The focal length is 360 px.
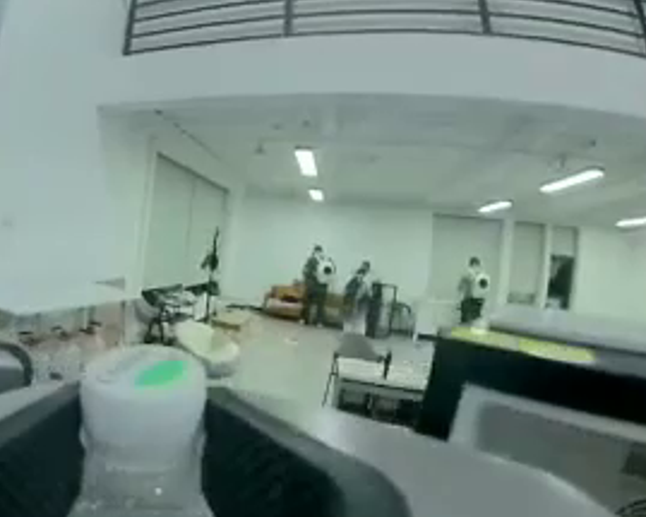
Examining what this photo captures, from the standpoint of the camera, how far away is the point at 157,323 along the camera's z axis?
13.140ft

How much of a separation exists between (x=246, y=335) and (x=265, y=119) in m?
3.195

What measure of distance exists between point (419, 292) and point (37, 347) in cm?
677.7

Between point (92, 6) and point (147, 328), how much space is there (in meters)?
3.627

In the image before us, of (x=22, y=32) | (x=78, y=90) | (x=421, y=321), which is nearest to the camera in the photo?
(x=22, y=32)

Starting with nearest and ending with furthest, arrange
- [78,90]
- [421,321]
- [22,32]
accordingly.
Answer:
[22,32]
[78,90]
[421,321]

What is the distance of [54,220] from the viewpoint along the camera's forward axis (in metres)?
2.342

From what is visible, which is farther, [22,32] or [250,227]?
[250,227]

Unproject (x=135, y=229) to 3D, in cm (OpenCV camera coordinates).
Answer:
(-205.1, -29.7, 369.0)

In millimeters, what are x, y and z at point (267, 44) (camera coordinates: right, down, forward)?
(-310, -1633, 2555)

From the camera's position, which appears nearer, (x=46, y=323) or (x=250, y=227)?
(x=46, y=323)

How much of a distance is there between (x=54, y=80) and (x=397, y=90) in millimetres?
2615

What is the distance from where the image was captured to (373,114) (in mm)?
3451

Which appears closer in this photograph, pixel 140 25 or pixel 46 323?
pixel 46 323

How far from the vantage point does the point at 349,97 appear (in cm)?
260.8

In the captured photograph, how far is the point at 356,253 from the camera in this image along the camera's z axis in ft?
25.102

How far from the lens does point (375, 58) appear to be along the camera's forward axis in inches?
99.87

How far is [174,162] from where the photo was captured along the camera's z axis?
184.71 inches

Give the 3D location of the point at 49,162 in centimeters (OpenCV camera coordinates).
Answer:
(-206.4, -74.1, 218.0)

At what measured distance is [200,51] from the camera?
8.450ft

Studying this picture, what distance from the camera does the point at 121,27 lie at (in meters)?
2.793

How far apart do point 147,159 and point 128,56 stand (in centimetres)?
139.2

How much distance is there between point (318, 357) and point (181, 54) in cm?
463.6
